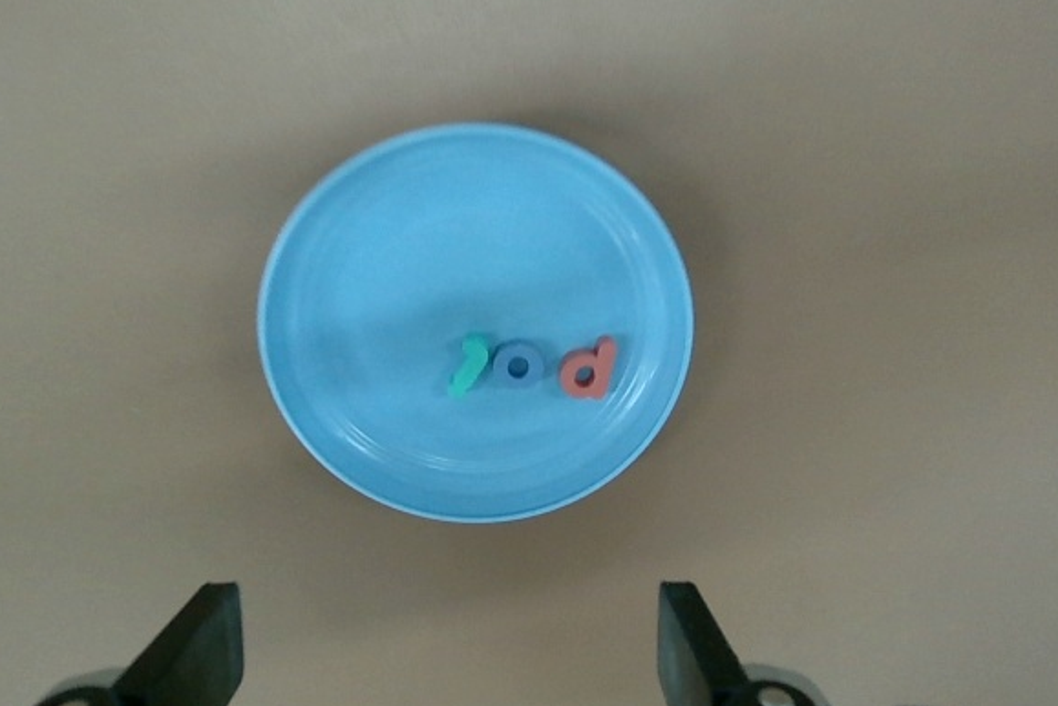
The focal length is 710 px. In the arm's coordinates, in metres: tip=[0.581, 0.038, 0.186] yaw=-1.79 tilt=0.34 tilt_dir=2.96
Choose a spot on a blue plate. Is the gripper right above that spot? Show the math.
Blue plate: pixel (401, 260)
Going straight down, the gripper lands at: (468, 294)
Offset right in the picture ≈ -0.031 m
Offset up in the picture ≈ 0.018 m
Picture right, in the arm's axes = (cos(yaw), sin(yaw)) = (cos(-1.79), sin(-1.79)) = (-0.217, -0.976)
Picture up, in the arm's axes = (-sin(yaw), cos(yaw)) = (0.976, -0.217)
Move = offset right * picture right + offset up * picture up = -0.031 * (-0.217, -0.976) + 0.018 * (0.976, -0.217) = (0.024, 0.026) m
New position = tip + move = (0.581, 0.038) + (0.024, 0.026) = (0.605, 0.064) m
Distance to move = sqrt(0.024^2 + 0.026^2) = 0.035 m
Lined up (within 0.02 m)? 0.035 >= 0.02, so no
